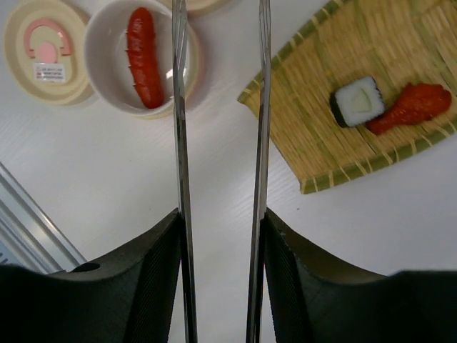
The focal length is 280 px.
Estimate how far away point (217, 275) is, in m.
0.377
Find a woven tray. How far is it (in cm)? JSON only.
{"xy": [336, 164], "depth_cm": 29.3}
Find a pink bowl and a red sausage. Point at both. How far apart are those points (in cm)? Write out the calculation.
Pink bowl: at (100, 68), depth ~ 28.3 cm
Red sausage: at (143, 56), depth ~ 27.4 cm
Difference across the image ~ 4.8 cm
Depth difference = 28.3 - 27.4 = 0.9 cm
Straight-line distance = sqrt(difference across the image**2 + depth difference**2) = sqrt(4.8**2 + 0.9**2) = 4.9 cm
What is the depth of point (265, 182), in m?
0.330
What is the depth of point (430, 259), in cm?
33.1
